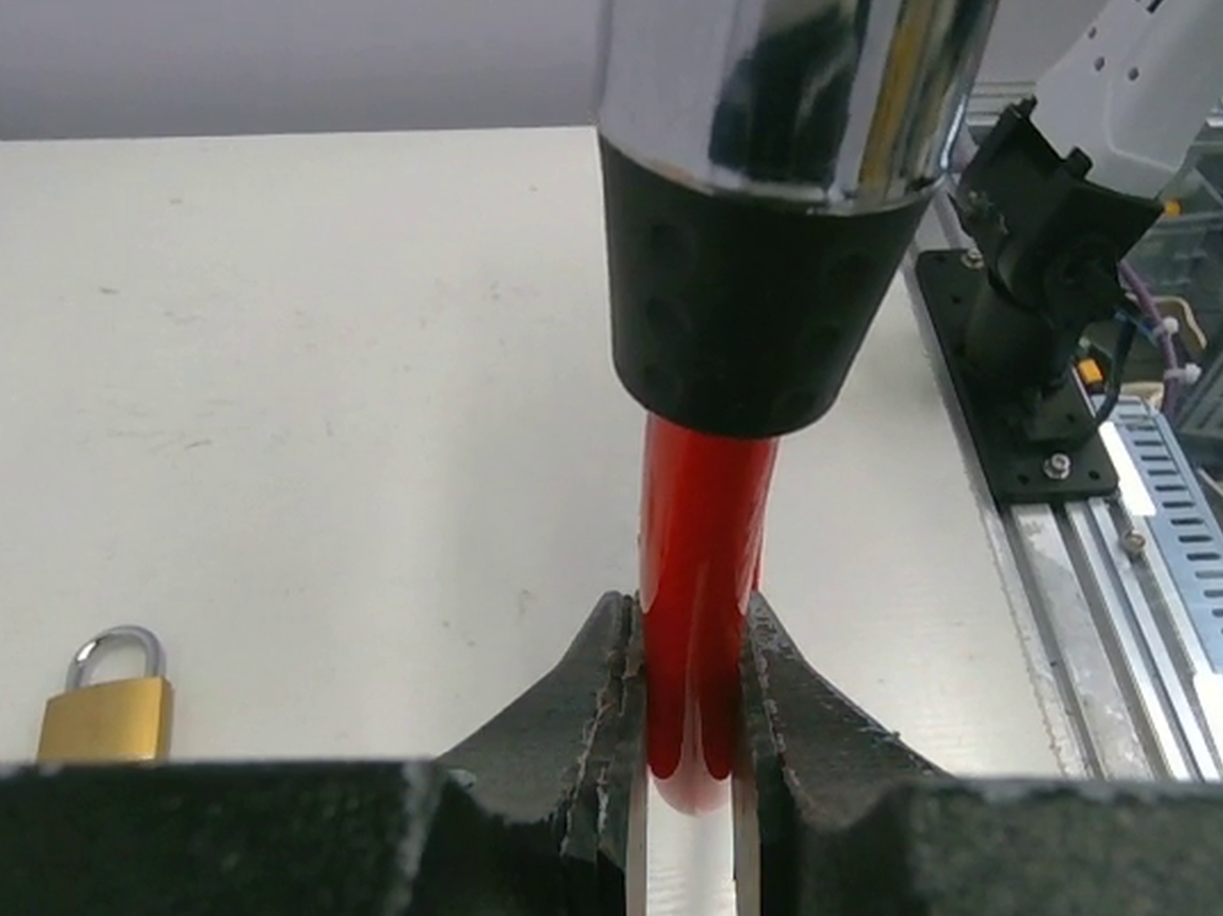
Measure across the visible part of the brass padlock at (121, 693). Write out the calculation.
True span ≈ 4.5 cm
Opposite edges: (62, 693), (171, 693)
Apparent span = 171 - 62 = 109 px
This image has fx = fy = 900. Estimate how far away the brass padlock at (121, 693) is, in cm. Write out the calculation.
Depth = focal length · true span / apparent span = 900 · 4.5 / 109 = 37.2 cm
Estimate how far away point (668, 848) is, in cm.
36.5
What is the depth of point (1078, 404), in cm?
49.8
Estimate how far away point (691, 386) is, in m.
0.075
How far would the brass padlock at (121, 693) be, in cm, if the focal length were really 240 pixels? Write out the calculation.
Depth = focal length · true span / apparent span = 240 · 4.5 / 109 = 9.9 cm
